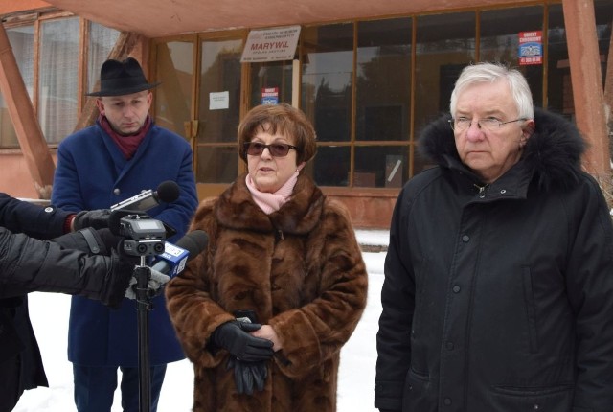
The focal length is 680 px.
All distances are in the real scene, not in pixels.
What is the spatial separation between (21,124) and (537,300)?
1001 cm

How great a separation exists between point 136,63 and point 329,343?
1.69 meters

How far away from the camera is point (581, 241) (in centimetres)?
191

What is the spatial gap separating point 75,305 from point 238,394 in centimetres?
110

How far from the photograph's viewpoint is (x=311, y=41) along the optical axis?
32.3 feet

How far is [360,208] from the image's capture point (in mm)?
9461

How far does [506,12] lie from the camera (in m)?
8.65

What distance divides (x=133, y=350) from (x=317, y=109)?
7.19 m

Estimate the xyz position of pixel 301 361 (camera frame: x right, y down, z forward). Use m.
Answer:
(-0.02, 0.56, 2.46)

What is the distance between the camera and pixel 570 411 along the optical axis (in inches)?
74.6

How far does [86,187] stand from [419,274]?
5.61ft

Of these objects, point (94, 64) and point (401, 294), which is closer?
point (401, 294)

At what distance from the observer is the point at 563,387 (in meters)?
1.91

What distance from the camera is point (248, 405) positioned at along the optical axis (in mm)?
2496

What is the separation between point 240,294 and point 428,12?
7.34 meters

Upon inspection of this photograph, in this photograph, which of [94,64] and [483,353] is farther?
[94,64]

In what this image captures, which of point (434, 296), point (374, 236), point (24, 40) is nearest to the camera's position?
point (434, 296)

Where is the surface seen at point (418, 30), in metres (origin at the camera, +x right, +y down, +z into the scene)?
(1.51, -2.38, 9.16)

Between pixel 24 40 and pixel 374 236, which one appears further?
pixel 24 40

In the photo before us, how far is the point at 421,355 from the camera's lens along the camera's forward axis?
83.4 inches

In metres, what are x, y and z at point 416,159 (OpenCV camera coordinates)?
(1.50, -0.64, 9.28)

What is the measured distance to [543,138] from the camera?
204 centimetres

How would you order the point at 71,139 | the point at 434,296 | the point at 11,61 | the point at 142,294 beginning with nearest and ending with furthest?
the point at 142,294 < the point at 434,296 < the point at 71,139 < the point at 11,61
